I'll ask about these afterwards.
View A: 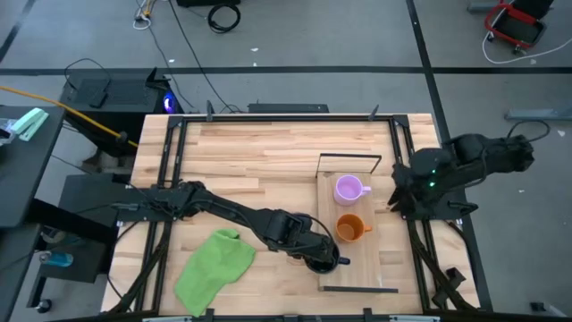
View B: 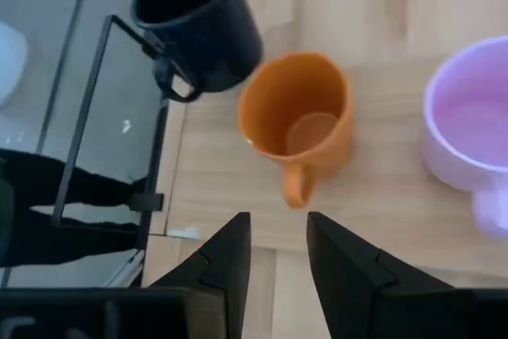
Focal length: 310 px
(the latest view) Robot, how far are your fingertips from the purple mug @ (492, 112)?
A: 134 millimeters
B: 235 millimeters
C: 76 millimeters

B

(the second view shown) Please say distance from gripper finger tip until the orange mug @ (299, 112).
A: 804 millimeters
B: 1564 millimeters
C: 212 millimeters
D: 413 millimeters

C

